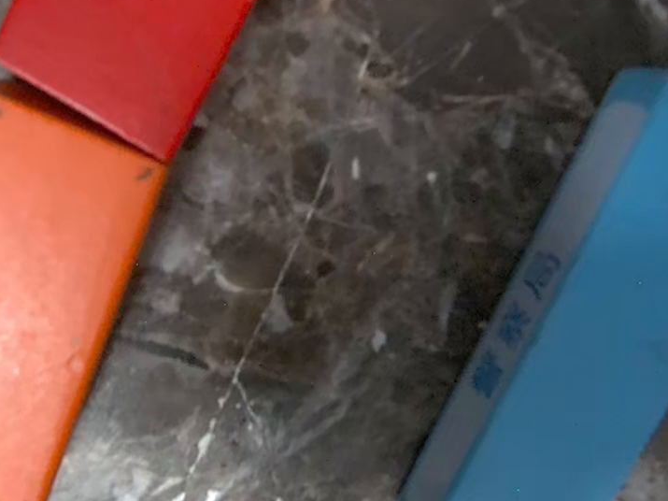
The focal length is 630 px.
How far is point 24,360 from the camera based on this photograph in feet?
0.310

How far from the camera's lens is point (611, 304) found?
4.27 inches

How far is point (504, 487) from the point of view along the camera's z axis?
116 millimetres

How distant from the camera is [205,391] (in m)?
0.117

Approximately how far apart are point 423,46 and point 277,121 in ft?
0.088

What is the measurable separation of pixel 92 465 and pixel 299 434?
4.0cm

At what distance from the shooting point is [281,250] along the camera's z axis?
11.2cm

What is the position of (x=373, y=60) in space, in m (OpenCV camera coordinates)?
(0.006, -0.030, 0.105)

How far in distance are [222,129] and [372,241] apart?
32mm

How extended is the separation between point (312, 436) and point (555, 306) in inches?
1.95

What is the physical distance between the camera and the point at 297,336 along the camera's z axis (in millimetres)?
117

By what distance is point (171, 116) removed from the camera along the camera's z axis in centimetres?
8.8

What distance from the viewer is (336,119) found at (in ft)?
0.350

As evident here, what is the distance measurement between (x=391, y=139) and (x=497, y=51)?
2.2 cm

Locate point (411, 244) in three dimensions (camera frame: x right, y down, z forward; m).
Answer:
(0.013, -0.001, 0.115)

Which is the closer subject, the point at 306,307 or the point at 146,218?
the point at 146,218

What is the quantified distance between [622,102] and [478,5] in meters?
0.027

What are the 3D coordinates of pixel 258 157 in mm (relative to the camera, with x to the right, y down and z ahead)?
(-14, -15, 106)

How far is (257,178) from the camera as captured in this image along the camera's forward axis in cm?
10.7
